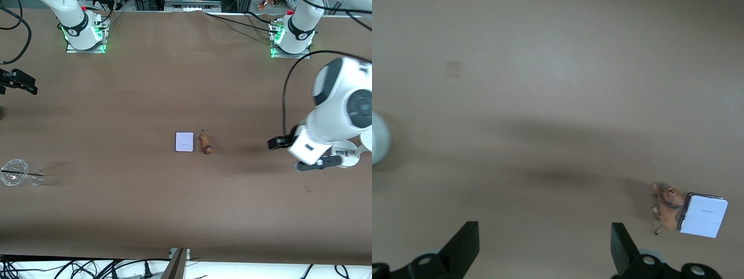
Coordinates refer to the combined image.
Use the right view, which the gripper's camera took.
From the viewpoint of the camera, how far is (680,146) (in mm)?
424

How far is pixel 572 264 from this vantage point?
478 millimetres

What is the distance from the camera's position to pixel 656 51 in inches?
15.23

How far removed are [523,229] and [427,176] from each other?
21.5 cm

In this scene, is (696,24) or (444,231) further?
(444,231)

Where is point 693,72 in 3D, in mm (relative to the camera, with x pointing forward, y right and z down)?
(395, 236, -122)

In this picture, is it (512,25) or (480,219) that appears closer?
(512,25)

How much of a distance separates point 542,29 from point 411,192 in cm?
39.4

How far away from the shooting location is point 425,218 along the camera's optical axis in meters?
0.45

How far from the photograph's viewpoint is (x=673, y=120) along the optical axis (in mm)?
413

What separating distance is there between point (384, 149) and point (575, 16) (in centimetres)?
41.4

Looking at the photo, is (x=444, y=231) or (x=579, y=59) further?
(x=444, y=231)

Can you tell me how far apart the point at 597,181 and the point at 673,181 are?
15.0cm

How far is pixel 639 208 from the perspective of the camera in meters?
0.45

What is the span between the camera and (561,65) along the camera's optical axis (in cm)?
39.1

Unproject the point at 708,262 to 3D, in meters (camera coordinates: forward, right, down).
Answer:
(0.482, 0.320, 0.261)

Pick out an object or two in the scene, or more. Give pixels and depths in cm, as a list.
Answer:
- phone (702, 215): 44.3 cm

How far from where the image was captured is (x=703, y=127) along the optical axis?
416mm
